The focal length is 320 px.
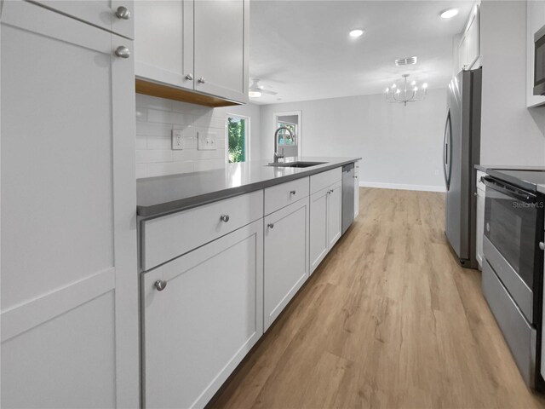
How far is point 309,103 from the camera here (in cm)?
893

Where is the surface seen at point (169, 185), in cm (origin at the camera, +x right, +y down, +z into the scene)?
(-40, -7, 121)

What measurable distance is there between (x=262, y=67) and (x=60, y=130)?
5.35 metres

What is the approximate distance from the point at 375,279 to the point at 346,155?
6571mm

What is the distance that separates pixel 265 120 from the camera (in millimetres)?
9758

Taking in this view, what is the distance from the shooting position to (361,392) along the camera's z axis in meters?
1.32

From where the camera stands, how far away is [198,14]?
1.50 meters

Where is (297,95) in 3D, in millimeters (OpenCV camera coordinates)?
(639, -2782, 8055)

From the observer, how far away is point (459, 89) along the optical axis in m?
2.70

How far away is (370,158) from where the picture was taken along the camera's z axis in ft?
26.9

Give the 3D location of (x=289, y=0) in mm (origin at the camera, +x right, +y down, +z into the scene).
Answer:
(171, -1994, 3098)

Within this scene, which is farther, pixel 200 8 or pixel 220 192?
pixel 200 8

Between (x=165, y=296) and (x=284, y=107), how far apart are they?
8993mm

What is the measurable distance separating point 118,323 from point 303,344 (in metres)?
1.11

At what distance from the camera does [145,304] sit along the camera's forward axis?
32.7 inches

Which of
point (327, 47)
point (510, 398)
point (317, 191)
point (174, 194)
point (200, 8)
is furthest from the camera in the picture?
point (327, 47)

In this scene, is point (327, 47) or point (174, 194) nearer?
point (174, 194)

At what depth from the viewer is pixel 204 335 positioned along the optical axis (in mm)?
1083

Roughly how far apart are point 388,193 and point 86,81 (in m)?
7.02

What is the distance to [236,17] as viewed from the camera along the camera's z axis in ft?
5.86

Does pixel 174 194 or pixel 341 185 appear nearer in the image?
pixel 174 194

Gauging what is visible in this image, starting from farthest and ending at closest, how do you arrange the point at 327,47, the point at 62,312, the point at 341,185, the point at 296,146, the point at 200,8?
1. the point at 296,146
2. the point at 327,47
3. the point at 341,185
4. the point at 200,8
5. the point at 62,312

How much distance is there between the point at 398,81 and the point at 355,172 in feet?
11.8
